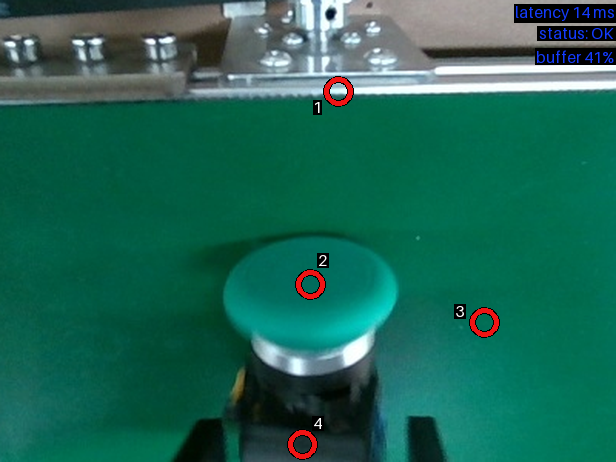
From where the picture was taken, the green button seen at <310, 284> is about 0.143 m away.
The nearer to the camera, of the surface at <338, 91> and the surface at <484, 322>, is the surface at <338, 91>.
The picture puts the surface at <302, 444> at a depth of 0.143 m.
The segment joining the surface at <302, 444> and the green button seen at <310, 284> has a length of 0.038 m.
